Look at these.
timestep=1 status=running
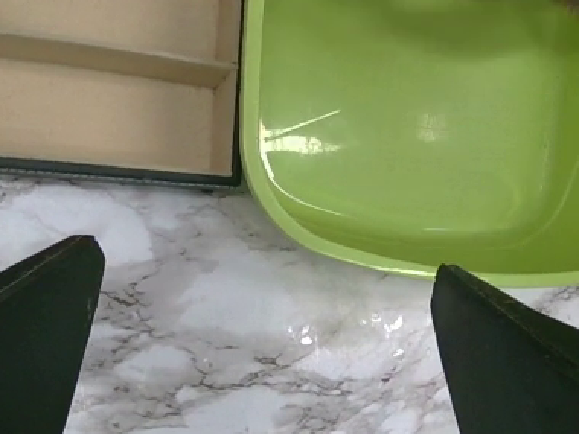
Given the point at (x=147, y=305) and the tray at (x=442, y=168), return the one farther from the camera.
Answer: The tray at (x=442, y=168).
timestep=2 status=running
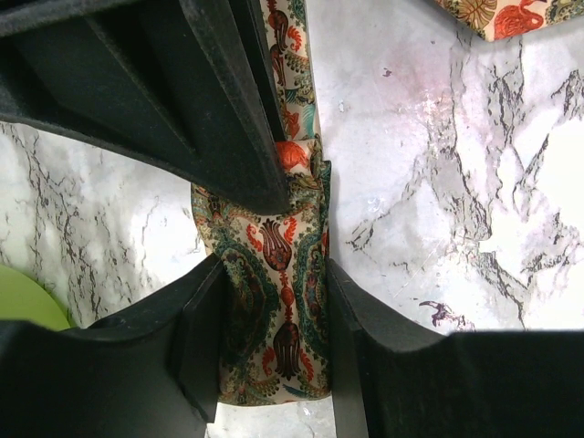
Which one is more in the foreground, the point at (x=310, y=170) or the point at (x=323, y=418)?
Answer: The point at (x=310, y=170).
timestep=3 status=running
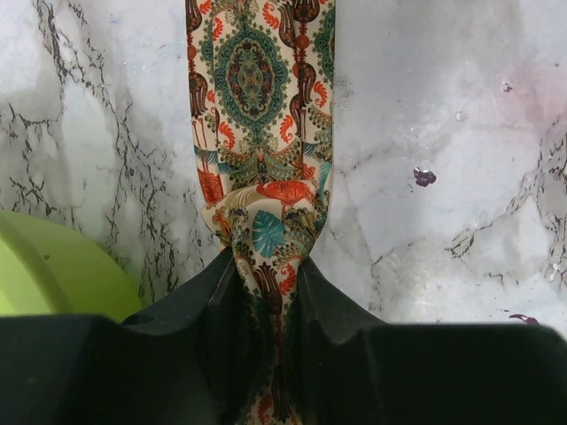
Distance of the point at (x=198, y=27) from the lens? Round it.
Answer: 6 inches.
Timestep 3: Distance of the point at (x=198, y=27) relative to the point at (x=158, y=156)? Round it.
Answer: 2 inches.
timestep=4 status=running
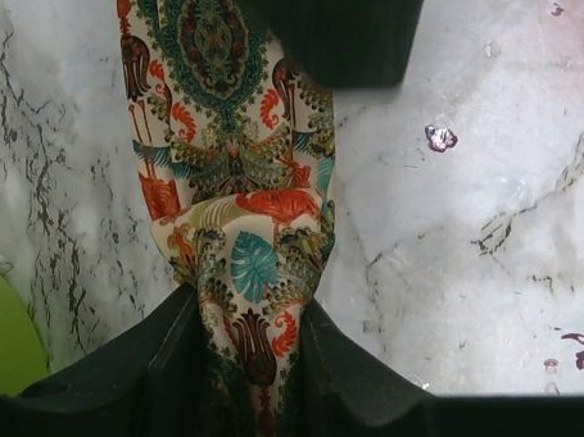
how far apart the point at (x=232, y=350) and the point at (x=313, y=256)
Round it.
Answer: 1 inch.
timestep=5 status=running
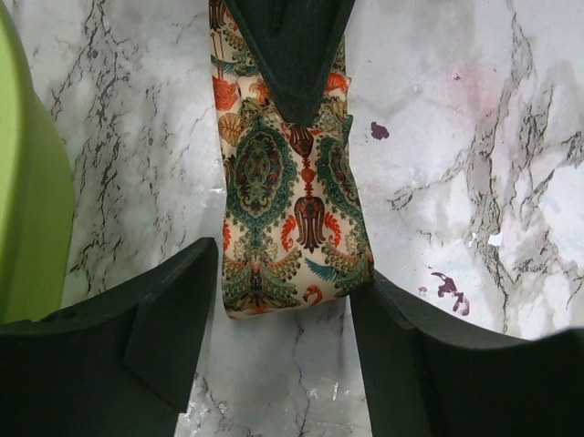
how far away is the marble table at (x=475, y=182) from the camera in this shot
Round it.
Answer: 7 inches.
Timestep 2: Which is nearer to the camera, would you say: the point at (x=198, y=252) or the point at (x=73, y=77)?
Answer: The point at (x=73, y=77).
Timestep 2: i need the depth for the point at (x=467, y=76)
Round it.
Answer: 6 inches.
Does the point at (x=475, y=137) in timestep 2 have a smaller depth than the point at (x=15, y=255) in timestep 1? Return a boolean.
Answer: True
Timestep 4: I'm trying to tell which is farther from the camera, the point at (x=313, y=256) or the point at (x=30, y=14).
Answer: The point at (x=30, y=14).
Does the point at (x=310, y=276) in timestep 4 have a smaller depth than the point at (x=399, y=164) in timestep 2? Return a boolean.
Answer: True
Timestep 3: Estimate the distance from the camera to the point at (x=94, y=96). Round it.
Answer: 6 inches.
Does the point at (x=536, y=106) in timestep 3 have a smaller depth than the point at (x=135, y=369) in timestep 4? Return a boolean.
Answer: False
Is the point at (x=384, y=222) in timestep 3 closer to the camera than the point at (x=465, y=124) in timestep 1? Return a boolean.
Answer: True
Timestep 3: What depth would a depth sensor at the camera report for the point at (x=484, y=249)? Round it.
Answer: 6 inches.
